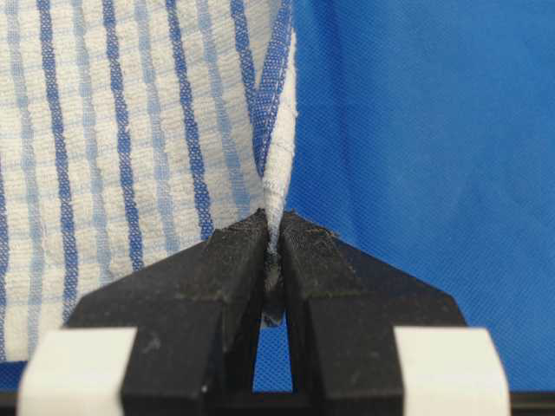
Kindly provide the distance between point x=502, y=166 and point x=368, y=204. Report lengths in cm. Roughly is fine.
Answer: 6 cm
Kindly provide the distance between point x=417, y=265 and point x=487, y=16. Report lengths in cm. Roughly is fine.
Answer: 11 cm
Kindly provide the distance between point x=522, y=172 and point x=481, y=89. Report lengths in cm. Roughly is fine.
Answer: 4 cm
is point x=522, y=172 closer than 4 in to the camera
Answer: No
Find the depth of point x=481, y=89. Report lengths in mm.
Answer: 221 mm
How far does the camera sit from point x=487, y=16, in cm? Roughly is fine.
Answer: 23 cm
